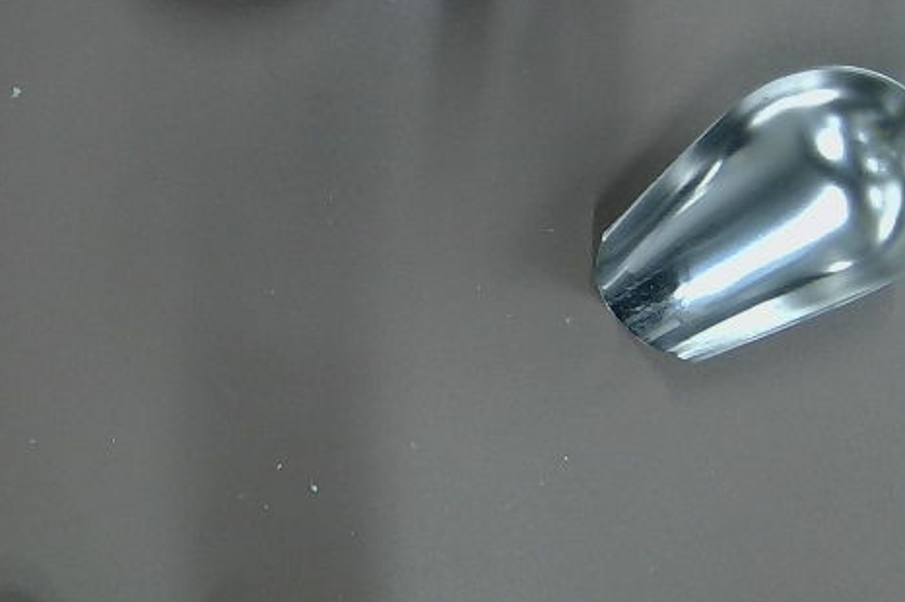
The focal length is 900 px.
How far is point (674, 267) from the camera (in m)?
0.399
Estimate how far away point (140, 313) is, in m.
0.444
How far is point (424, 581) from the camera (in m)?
0.419
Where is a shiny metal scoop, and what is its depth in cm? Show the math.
Position in the image: (801, 206)
Endpoints: (736, 105), (824, 311)
Apparent size = √((824 - 736)² + (311 - 105)²) = 224 px
Physical size ≈ 9.6 cm
Distance = focal length · physical size / apparent size = 900 · 9.6 / 224 = 38.6 cm
